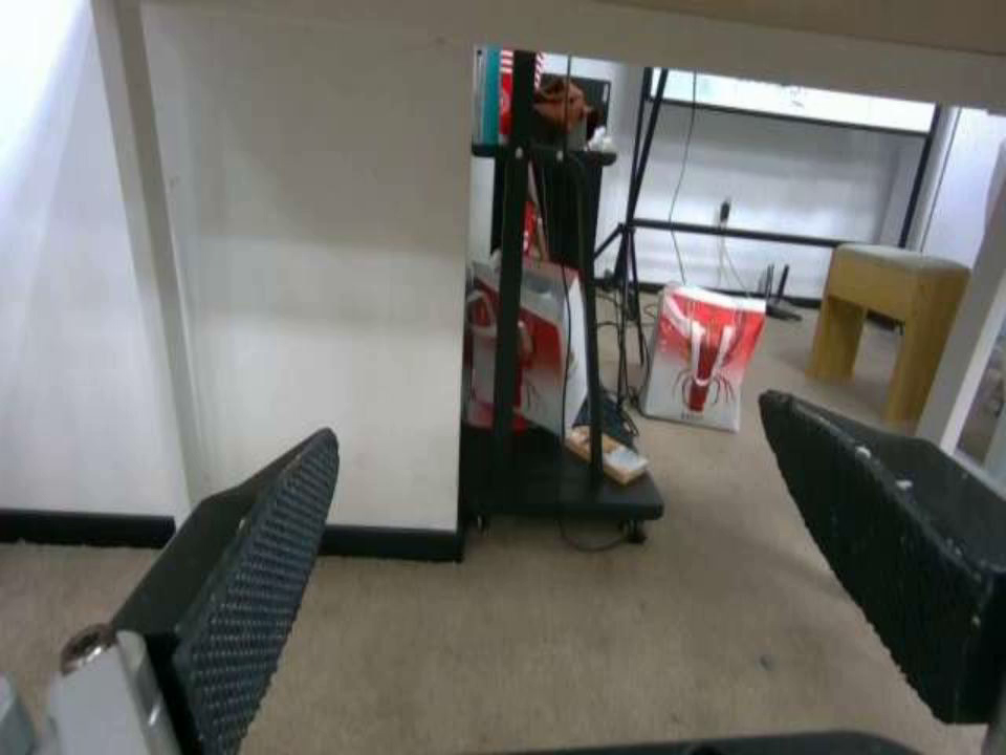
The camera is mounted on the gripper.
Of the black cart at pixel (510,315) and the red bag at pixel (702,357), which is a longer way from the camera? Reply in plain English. Of the two, the black cart at pixel (510,315) and the red bag at pixel (702,357), the farther is the red bag.
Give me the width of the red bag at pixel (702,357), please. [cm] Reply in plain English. The true width of the red bag at pixel (702,357) is 27 cm.
